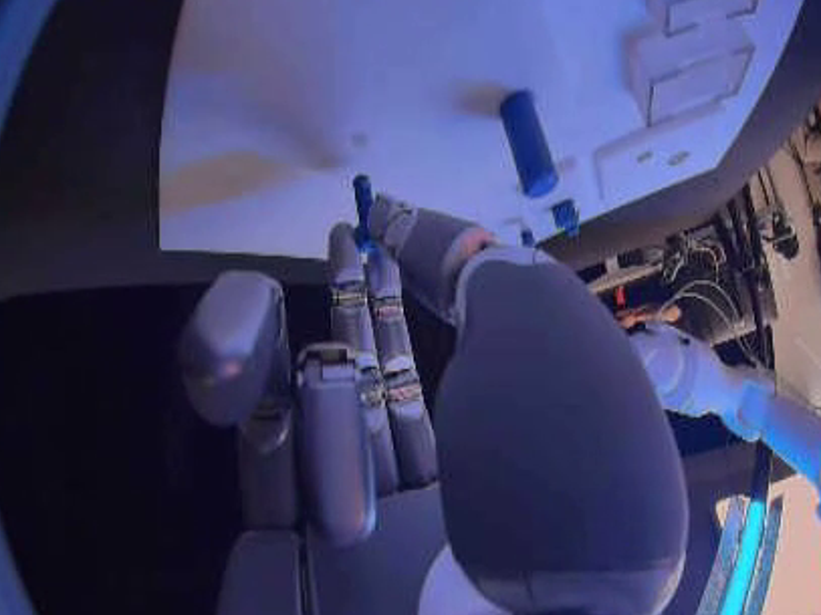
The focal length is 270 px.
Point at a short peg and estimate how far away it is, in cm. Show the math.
Pixel: (527, 142)
Opposite edges: (513, 91), (543, 196)
Span in the image = sqrt((543 - 513)^2 + (196 - 91)^2) = 109 px
True span: about 4.3 cm
Distance from the camera = focal length * true span / span in the image = 270 * 4.3 / 109 = 10.7 cm
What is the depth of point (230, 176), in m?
0.10
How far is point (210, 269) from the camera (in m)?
0.16
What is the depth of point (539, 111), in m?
0.13
